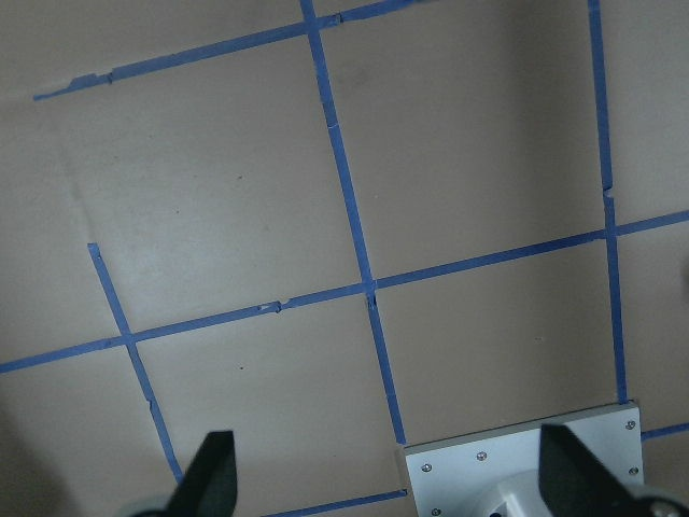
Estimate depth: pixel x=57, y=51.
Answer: 42.7 cm or so.
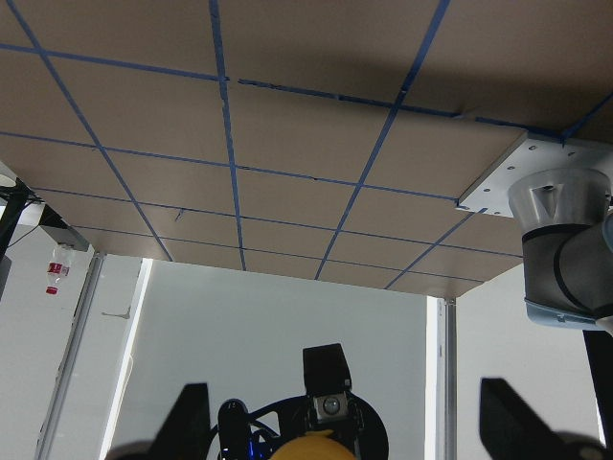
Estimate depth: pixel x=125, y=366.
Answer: 244.2 cm or so.
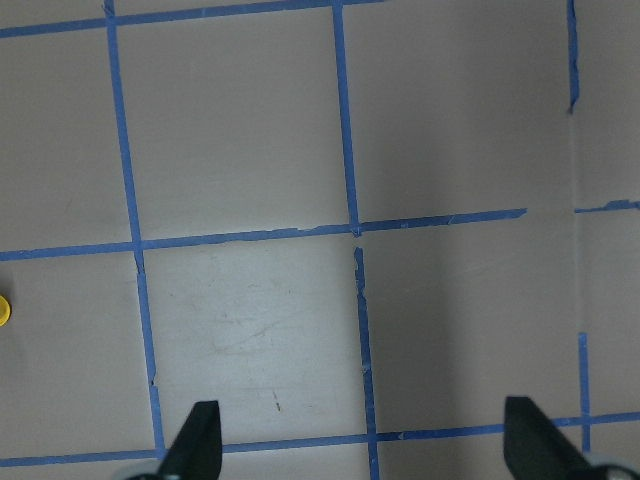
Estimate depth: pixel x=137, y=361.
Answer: 51.7 cm or so.
